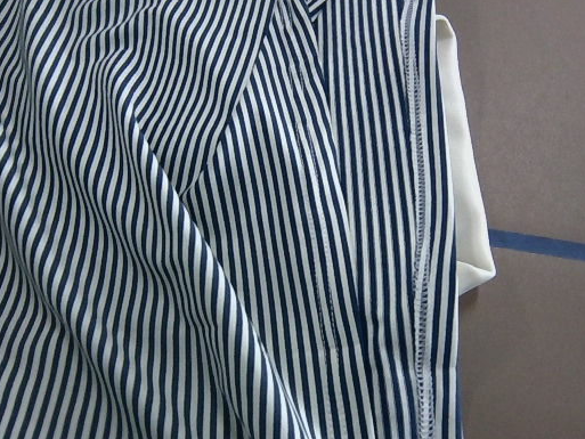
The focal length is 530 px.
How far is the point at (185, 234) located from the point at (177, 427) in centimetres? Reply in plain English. About 9.0 cm.
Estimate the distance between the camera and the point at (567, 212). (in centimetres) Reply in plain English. The point at (567, 212) sits about 28.1 cm away.
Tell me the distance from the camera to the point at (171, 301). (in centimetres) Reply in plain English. Looks like 26.7 cm.
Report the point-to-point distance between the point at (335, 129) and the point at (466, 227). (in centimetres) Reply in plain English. About 9.2 cm, straight-line.
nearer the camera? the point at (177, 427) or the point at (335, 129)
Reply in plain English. Should be the point at (177, 427).
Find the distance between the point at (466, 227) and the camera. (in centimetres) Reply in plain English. Maybe 27.3 cm.
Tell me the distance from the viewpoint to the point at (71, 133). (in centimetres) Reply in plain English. It's 30.8 cm away.
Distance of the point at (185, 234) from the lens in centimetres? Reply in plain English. 26.6 cm, roughly.
